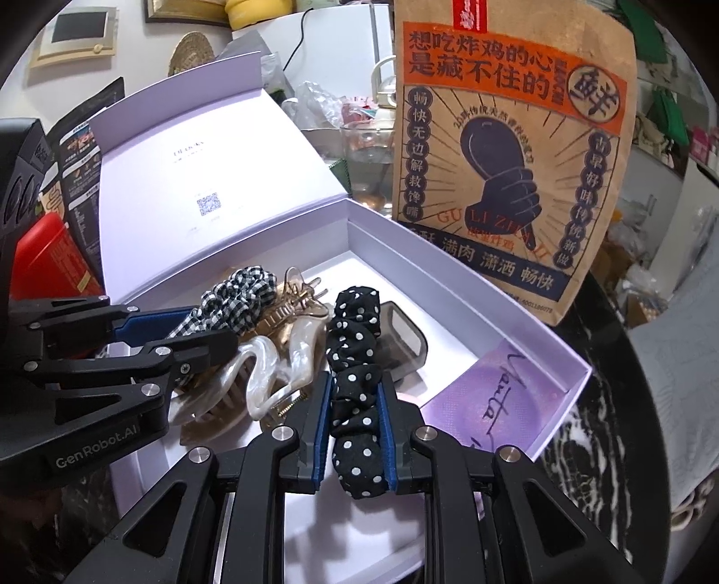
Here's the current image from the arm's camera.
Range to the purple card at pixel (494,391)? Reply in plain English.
Around 4.7 inches.
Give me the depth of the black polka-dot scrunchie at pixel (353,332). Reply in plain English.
It's about 4.7 inches away.
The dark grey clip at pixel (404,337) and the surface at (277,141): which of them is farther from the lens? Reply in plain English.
The farther one is the surface at (277,141).
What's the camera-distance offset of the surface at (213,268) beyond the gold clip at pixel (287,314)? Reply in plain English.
1.2 inches behind.
